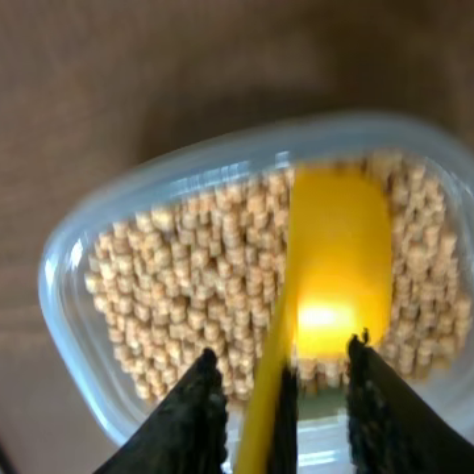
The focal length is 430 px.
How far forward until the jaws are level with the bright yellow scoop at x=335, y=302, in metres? roughly 0.04 m
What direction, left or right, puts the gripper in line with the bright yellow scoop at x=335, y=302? right
